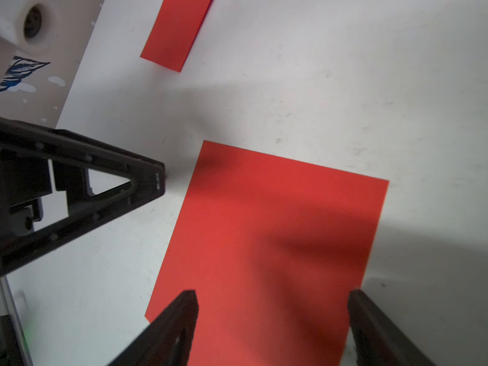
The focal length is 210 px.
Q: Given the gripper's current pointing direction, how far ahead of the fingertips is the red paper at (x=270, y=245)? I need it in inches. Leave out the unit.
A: 1.4
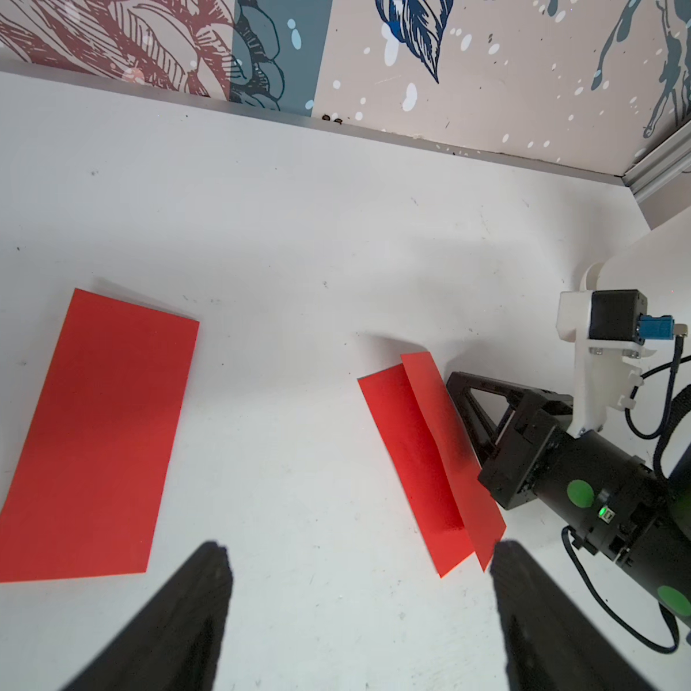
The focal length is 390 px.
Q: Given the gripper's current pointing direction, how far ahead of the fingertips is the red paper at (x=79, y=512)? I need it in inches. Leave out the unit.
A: 3.3
